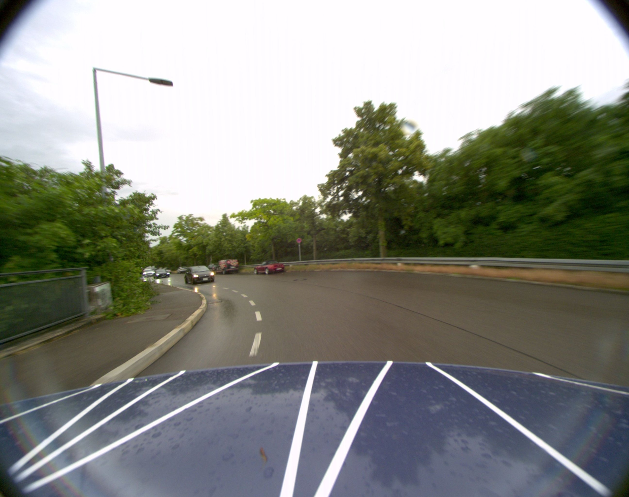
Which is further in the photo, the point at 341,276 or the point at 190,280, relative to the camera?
the point at 190,280

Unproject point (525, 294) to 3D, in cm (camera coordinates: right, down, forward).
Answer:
(606, 124, 639)

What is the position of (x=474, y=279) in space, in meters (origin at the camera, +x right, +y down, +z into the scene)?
(6.21, 1.13, 8.64)

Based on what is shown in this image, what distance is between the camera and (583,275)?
630 centimetres

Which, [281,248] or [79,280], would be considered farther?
[281,248]

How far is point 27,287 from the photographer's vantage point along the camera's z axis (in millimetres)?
4531

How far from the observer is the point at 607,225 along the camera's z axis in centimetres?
747

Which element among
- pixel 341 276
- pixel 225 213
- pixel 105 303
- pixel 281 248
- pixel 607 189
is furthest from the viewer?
pixel 225 213

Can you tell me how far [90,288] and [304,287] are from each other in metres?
7.27

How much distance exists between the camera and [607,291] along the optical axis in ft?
18.4

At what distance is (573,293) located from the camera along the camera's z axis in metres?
6.09

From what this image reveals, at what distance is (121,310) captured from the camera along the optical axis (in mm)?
6560

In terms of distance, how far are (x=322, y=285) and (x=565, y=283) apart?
328 inches

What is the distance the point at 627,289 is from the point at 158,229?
1507 cm

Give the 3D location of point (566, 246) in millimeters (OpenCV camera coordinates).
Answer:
(9533, -166, 8407)

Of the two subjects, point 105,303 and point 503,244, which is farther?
point 503,244

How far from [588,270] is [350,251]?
16308mm

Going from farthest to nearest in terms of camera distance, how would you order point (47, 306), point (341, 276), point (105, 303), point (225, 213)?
point (225, 213), point (341, 276), point (105, 303), point (47, 306)

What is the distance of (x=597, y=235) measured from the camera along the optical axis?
7.63 meters

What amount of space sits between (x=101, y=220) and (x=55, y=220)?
854mm

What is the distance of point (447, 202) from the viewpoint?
13629 millimetres

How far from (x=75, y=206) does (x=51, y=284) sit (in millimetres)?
2202

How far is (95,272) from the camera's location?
6.44 meters
